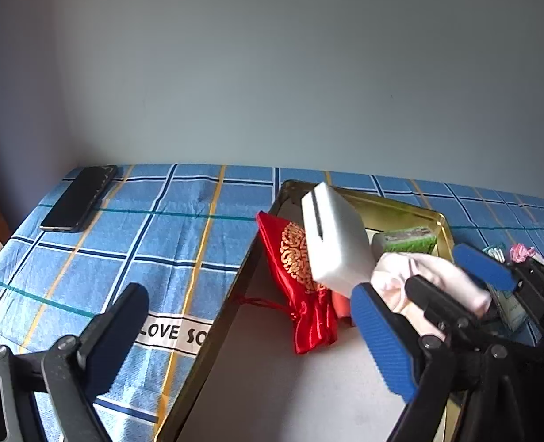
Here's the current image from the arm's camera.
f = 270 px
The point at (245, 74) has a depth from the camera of 325 millimetres.
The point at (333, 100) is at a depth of 347 millimetres.
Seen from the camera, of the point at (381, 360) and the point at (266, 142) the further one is the point at (266, 142).
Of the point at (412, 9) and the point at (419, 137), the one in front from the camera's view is the point at (412, 9).
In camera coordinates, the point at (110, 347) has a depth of 70 millimetres.
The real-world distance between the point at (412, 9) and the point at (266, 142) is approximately 306 millimetres.
